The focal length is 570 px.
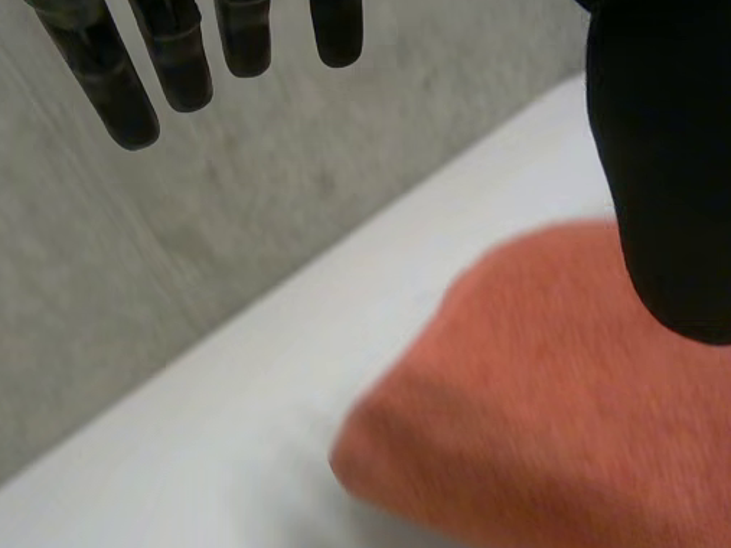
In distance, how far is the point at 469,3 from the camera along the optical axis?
763mm

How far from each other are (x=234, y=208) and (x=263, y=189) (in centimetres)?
4.0

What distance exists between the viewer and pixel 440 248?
51.4 cm

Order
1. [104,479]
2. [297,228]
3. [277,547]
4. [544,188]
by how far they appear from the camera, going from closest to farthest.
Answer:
[277,547]
[104,479]
[544,188]
[297,228]

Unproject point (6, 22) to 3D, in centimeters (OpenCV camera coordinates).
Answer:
(-33.3, -23.3, 50.5)

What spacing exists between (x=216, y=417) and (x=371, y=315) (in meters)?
0.14

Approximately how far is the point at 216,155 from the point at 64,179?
15.5cm

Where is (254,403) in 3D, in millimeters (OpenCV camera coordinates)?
(-84, 97, 428)

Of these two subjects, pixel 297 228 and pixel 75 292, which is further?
pixel 297 228

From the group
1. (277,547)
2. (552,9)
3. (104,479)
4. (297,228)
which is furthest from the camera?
(552,9)

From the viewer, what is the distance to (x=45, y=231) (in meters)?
0.54

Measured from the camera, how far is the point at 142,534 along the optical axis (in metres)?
0.35

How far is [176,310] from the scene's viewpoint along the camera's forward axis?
610mm

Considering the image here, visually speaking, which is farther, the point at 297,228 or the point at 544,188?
the point at 297,228

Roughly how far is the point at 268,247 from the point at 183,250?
0.10 m

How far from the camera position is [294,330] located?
20.20 inches

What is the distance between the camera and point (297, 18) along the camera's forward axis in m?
0.64

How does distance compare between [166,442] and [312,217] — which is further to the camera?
[312,217]

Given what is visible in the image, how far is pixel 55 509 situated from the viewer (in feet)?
1.43

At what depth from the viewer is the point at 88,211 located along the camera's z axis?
1.825 ft

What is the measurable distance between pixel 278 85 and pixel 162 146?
0.15m

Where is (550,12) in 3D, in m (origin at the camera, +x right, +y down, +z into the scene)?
(0.276, -0.393, 0.839)

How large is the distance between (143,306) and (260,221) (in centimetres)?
15.8
